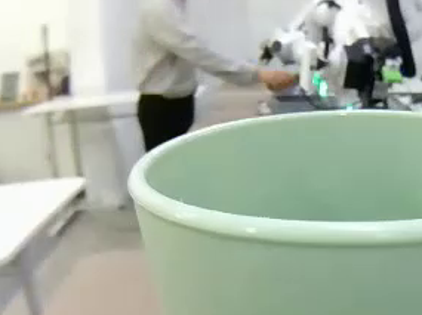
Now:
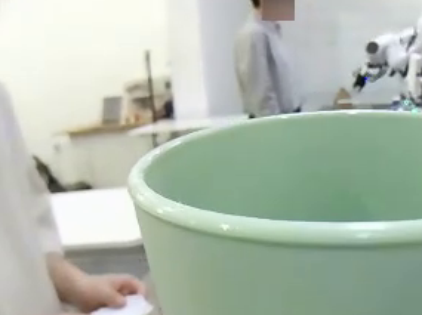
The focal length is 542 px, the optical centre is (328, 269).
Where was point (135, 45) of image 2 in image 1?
[34, 19]
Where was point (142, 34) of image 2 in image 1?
[42, 8]
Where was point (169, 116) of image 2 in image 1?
[66, 92]
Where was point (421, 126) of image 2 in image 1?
moved
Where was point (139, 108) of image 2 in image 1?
[39, 85]
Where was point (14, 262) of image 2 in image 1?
out of view
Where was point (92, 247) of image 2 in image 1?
out of view
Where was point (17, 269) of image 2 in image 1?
out of view
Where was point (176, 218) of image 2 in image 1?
on the gripper
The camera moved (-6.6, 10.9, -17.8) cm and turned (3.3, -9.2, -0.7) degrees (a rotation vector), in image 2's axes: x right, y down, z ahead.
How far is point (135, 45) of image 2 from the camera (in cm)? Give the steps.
In image 1: (34, 19)
Lens distortion: too large to triangulate
Depth by eye ≈ 439.4 cm
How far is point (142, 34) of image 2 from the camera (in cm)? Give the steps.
In image 1: (42, 8)
Lens distortion: too large to triangulate
Depth by eye ≈ 435.9 cm
